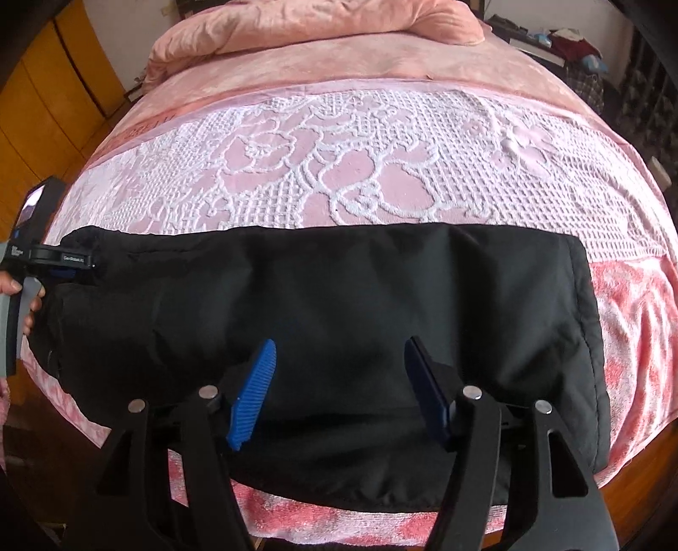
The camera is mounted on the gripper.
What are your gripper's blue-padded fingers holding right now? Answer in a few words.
Nothing, they're open

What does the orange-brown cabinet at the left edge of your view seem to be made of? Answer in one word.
Wood

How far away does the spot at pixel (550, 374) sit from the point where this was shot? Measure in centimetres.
11.7 cm

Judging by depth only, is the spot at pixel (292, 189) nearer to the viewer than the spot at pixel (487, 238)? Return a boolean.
false

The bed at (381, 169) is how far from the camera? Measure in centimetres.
24.2 cm

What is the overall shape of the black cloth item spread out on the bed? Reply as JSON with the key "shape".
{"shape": "roughly rectangular"}

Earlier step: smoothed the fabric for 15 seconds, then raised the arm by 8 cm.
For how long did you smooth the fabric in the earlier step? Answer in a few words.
15 seconds

